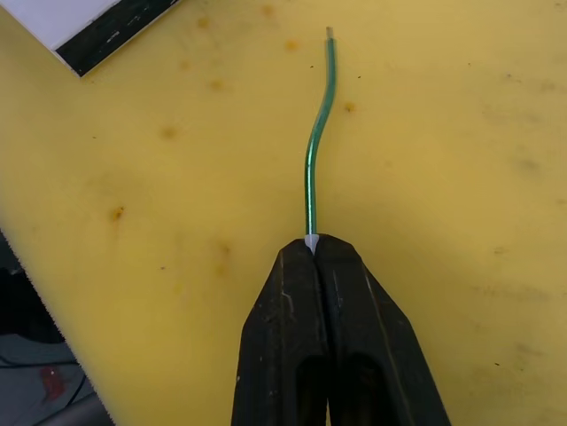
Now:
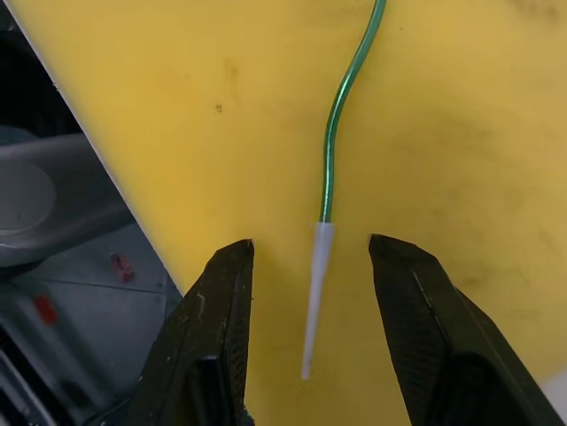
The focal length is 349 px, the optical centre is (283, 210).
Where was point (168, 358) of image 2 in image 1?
on the gripper
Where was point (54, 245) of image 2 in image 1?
out of view
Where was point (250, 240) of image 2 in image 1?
on the gripper
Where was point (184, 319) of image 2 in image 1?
on the gripper
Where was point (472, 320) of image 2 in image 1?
on the gripper
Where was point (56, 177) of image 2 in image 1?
out of view
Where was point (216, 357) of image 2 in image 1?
on the gripper
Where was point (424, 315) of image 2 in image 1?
on the gripper
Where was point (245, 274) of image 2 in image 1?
on the gripper
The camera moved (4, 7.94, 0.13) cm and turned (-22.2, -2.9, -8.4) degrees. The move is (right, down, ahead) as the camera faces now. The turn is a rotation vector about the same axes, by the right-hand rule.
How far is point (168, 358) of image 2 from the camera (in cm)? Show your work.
In image 1: it moves with the camera, so can't triangulate
Depth by eye ≈ 6.0 cm
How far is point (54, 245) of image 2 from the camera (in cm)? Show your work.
In image 1: out of view, so can't triangulate
Depth by eye ≈ 28.9 cm
